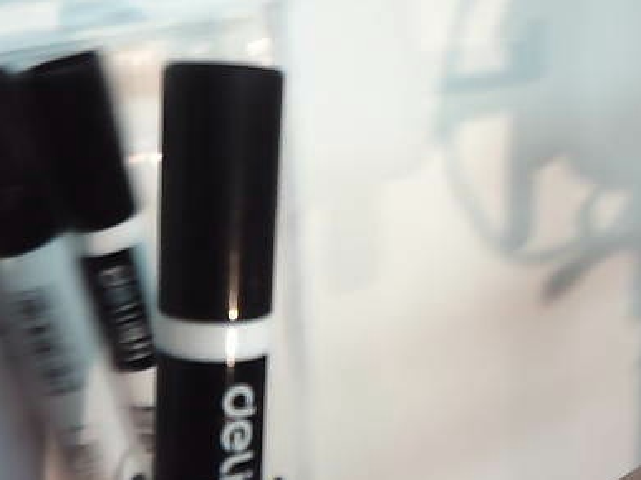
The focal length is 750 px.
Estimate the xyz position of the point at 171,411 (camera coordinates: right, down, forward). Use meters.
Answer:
(-0.017, 0.020, 0.086)

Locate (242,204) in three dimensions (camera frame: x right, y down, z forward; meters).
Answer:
(-0.009, -0.004, 0.083)

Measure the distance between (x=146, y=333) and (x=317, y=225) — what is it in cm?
6.2

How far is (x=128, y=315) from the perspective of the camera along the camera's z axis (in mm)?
148

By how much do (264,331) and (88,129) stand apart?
65 mm

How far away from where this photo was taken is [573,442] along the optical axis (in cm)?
32.2

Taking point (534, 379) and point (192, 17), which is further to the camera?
point (534, 379)

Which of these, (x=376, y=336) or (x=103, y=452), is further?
(x=376, y=336)

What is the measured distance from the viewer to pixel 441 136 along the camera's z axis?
0.725ft

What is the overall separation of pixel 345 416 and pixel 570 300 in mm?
112

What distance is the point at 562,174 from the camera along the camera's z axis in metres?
0.266

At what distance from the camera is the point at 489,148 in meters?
0.237

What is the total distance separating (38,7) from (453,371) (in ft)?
0.576

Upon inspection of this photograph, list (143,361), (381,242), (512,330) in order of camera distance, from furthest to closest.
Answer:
(512,330) → (381,242) → (143,361)

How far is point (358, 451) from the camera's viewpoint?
0.768ft

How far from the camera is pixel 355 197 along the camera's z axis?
0.205 meters

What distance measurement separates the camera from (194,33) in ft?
0.526

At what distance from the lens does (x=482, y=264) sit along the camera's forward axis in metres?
0.250

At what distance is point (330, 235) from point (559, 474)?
0.180 metres

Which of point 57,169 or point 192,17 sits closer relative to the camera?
point 57,169

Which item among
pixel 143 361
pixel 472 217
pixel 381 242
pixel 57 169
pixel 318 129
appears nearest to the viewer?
pixel 57 169

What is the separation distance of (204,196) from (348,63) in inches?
4.64

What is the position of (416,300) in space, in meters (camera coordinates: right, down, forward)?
(0.029, 0.018, 0.233)
